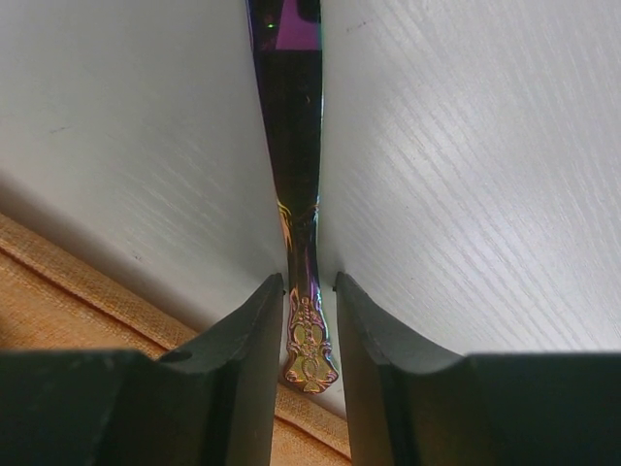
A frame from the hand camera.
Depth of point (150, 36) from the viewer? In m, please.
Point (150, 36) sits about 0.102 meters away.

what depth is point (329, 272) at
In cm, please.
14.8 centimeters or so.

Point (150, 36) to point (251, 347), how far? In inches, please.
Close to 3.4 inches.

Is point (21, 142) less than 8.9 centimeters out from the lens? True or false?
false

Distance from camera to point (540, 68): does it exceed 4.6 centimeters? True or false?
true

